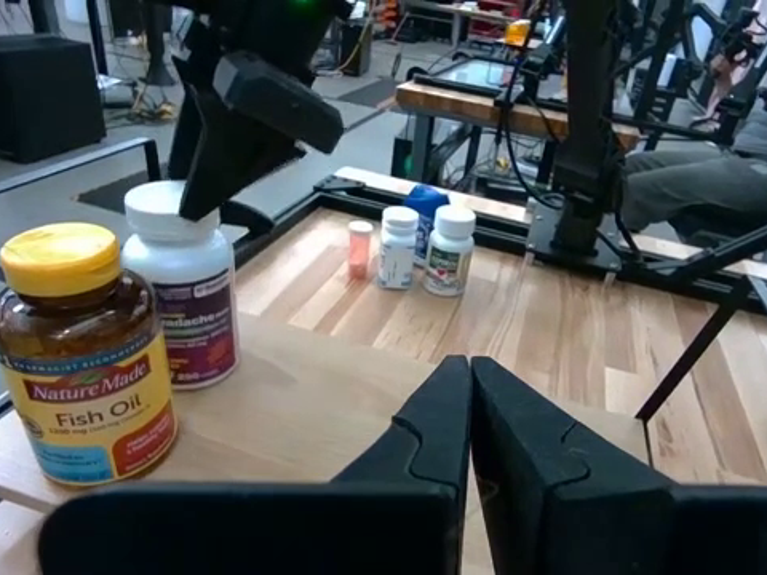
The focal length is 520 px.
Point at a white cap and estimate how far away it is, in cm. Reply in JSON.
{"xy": [151, 198], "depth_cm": 30.1}
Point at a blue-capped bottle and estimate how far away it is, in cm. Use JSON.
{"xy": [424, 200], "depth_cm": 59.0}
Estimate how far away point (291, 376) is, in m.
0.377
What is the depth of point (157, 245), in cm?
30.1
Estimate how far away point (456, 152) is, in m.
2.449
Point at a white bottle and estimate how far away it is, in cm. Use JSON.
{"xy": [176, 253], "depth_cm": 30.3}
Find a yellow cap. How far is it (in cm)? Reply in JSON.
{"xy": [59, 257], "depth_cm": 22.9}
